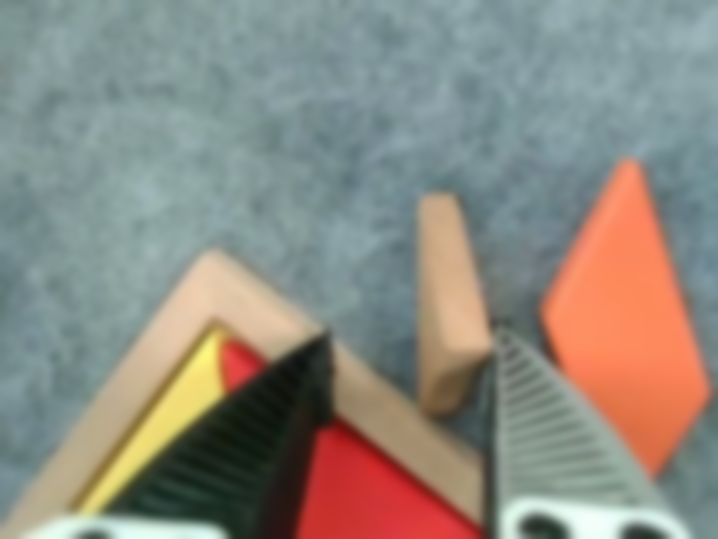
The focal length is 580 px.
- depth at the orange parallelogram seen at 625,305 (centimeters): 11
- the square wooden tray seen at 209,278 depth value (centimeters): 12
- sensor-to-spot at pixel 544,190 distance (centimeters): 12
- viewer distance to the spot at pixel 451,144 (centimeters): 12
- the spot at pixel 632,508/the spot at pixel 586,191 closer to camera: spot at pixel 632,508
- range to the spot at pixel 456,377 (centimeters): 11
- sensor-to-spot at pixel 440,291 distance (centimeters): 11
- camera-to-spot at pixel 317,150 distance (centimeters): 12
